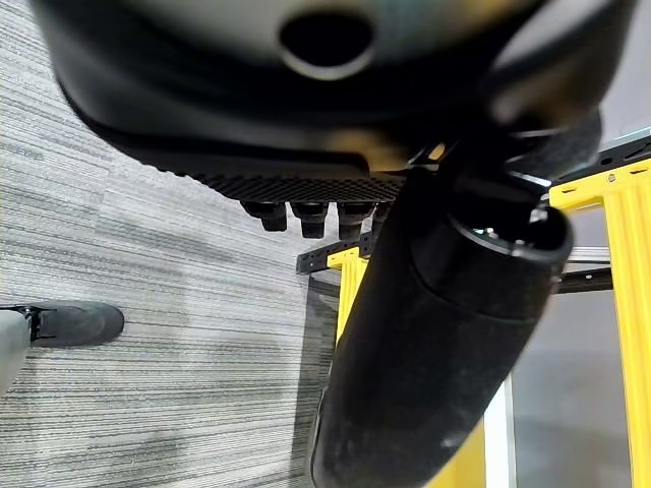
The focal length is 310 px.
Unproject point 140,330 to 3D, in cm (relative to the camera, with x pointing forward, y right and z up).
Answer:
(51.9, -33.5, -12.7)

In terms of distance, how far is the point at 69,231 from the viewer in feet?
1.571

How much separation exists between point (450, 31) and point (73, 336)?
0.592 m

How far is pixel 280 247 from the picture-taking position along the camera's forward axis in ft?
2.247

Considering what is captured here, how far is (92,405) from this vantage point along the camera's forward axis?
0.475 meters

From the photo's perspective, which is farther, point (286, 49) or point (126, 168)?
point (126, 168)

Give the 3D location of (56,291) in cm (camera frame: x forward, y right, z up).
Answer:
(46.1, -42.7, -5.4)

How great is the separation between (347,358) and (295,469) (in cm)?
74.9

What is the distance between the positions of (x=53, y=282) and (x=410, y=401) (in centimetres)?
59.5

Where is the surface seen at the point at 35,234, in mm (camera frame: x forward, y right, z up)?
(455, -454, 32)

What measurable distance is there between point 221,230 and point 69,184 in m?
0.236

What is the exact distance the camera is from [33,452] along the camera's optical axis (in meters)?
0.429

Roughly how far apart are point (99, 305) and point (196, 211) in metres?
0.218

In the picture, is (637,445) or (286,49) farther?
(637,445)

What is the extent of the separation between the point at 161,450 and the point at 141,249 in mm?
345

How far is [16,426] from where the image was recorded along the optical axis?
42.1cm

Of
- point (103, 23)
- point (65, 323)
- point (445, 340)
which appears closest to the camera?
point (103, 23)

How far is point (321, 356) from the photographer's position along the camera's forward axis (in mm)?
737

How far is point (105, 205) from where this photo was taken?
1.661ft

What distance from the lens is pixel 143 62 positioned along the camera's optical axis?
4.6 cm

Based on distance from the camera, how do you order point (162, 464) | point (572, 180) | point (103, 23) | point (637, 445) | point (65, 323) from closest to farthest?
point (103, 23) → point (637, 445) → point (572, 180) → point (65, 323) → point (162, 464)

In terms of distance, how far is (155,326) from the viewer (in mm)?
531

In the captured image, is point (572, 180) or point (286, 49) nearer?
point (286, 49)
